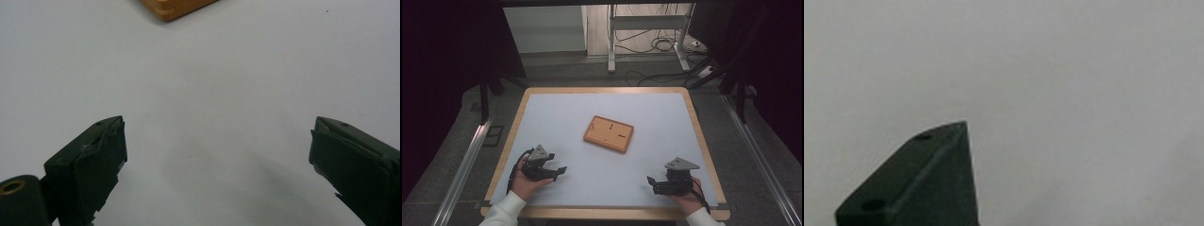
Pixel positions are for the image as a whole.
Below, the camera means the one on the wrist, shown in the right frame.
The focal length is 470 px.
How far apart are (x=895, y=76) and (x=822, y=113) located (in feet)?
0.078

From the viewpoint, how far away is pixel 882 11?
0.177 m

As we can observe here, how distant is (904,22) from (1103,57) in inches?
2.73

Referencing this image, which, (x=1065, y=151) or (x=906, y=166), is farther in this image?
(x=1065, y=151)

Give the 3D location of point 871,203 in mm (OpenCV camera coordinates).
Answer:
(-20, 14, 77)

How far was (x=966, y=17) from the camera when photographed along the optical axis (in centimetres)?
17.3

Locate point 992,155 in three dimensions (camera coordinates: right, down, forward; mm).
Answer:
(-3, 13, 139)

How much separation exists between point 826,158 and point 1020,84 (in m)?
0.060

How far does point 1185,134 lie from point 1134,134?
0.016 metres

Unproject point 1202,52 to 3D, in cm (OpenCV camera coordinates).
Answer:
(6.9, -2.2, 15.6)

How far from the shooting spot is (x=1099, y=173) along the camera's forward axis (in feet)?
0.434

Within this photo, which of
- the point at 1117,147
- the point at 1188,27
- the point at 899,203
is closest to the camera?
the point at 899,203

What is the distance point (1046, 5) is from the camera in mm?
175

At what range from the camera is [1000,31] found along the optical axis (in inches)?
6.62

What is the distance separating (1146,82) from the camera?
0.151m

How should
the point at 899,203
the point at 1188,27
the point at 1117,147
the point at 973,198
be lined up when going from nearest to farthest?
the point at 899,203 < the point at 973,198 < the point at 1117,147 < the point at 1188,27

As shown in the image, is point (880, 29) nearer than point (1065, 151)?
No

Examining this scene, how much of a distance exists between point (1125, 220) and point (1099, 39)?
6.8 centimetres

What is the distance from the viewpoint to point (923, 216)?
8.3cm

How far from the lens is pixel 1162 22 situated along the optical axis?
0.166 m

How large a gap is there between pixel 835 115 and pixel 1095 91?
79 millimetres

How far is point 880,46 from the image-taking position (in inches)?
6.59
